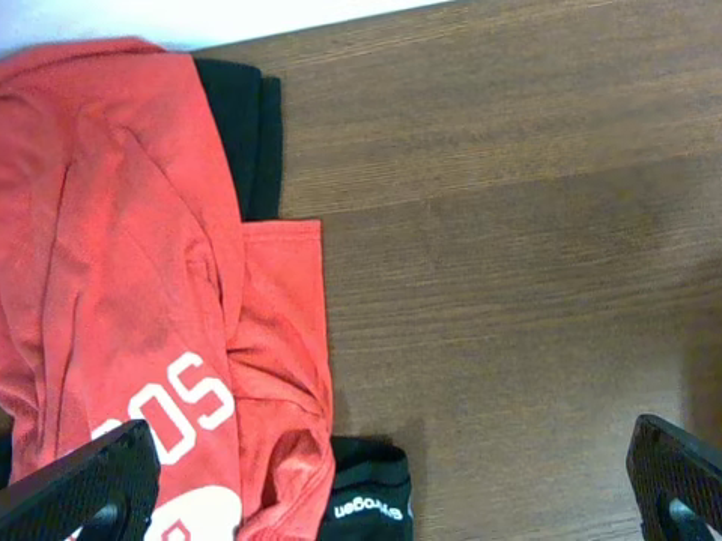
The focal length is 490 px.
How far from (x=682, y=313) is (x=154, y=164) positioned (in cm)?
38.6

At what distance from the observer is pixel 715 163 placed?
12.75 inches

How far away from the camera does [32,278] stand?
37.1 centimetres

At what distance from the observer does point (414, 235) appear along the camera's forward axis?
0.352m

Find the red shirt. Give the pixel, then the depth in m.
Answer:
[97,256], 0.355 m

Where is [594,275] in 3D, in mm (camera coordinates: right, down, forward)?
(164, 4, 329)

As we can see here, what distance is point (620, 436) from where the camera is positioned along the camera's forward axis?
1.037 feet

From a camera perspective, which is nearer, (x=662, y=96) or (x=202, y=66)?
(x=662, y=96)

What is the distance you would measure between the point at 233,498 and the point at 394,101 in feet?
0.983

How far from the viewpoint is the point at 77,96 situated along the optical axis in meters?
0.377

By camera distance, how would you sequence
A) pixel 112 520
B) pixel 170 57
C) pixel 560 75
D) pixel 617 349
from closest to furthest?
1. pixel 112 520
2. pixel 617 349
3. pixel 560 75
4. pixel 170 57

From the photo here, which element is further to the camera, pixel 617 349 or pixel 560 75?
pixel 560 75

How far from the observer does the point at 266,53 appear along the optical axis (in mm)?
384

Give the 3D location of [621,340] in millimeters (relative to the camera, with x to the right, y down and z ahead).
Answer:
(180, 48, 322)

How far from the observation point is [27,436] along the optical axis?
1.172 feet

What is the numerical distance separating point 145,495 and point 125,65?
0.366 meters

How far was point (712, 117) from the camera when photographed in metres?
0.327

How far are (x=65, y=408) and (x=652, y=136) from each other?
0.447 metres
